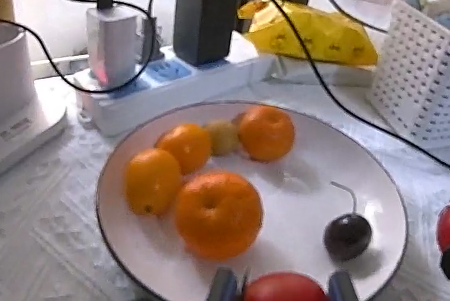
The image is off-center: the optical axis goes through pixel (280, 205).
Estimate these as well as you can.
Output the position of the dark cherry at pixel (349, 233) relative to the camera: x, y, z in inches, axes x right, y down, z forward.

1.5, 0.9, 7.6

